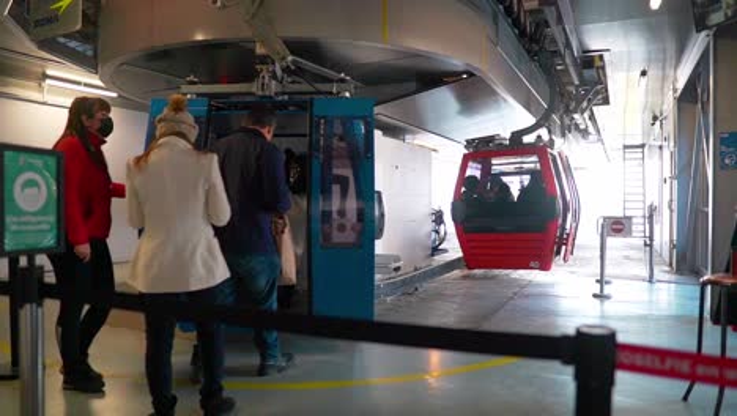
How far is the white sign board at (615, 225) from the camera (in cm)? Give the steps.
Edges: (603, 221), (632, 221)
Actual size ~ 36.1 cm
Size in pixels = 632 - 603 = 29 px
Focal length ~ 590 px
Depth = focal length * actual size / size in pixels = 590 * 36.1 / 29 = 734.4 cm
